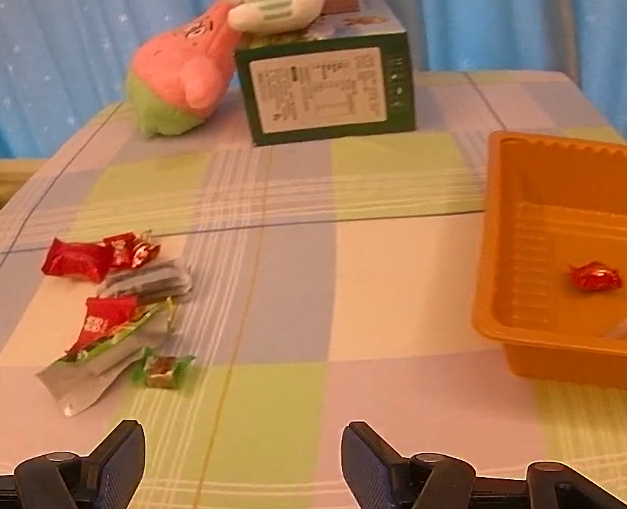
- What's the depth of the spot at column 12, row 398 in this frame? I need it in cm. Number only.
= 38.5
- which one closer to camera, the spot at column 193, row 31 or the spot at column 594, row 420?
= spot at column 594, row 420
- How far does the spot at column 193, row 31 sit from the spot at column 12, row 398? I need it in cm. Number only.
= 55.8
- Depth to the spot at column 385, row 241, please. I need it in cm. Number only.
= 49.2
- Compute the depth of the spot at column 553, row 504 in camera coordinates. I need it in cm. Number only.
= 7.4
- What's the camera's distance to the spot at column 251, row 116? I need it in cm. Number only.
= 65.2
